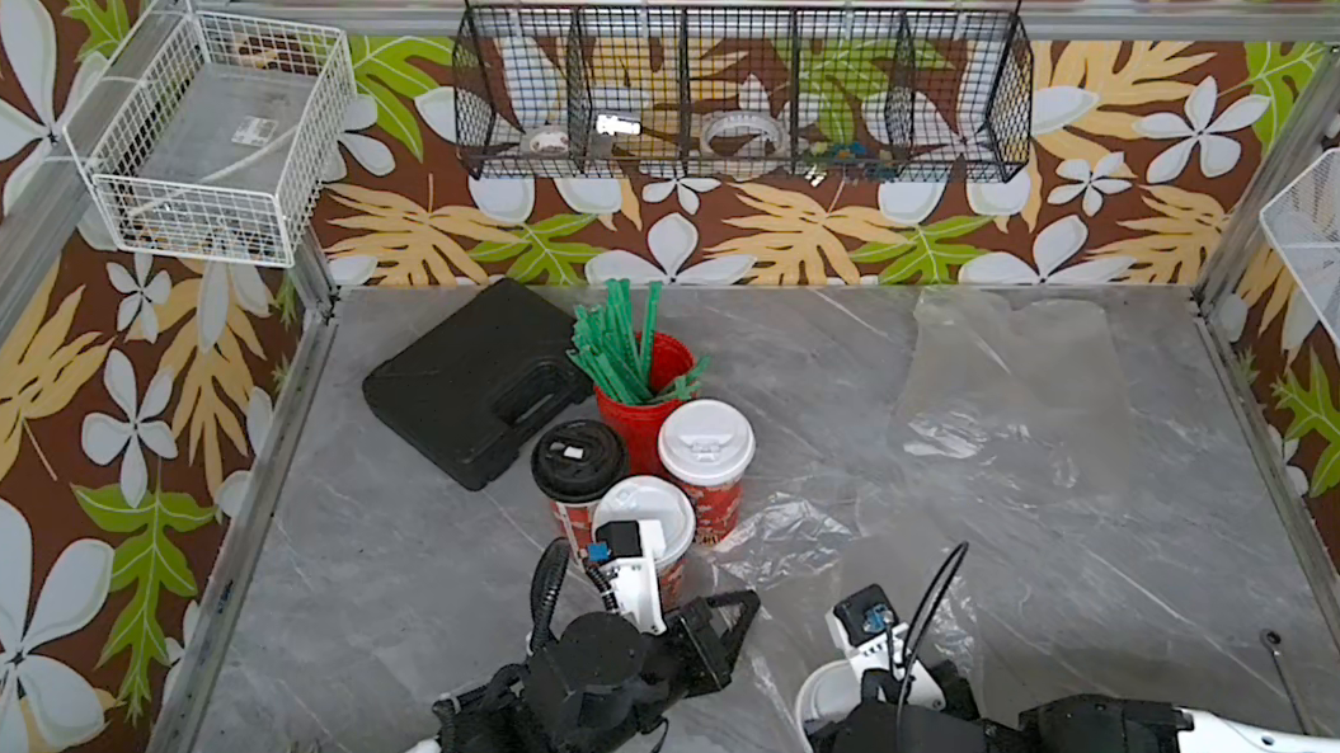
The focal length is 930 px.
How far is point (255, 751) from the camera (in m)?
0.862
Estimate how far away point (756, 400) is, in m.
1.125
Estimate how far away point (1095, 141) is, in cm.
109.2
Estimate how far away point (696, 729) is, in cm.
87.7
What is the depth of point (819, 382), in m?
1.129
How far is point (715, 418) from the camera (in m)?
0.884
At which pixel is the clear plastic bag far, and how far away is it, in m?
(997, 390), 1.086 m
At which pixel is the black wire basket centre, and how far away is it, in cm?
(626, 73), 101.1 cm
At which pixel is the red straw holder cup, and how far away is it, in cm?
(668, 358), 99.3 cm
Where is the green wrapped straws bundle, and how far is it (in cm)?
(609, 344), 94.9 cm
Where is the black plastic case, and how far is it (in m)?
(466, 393), 1.060 m
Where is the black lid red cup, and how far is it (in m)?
(576, 461), 0.848 m
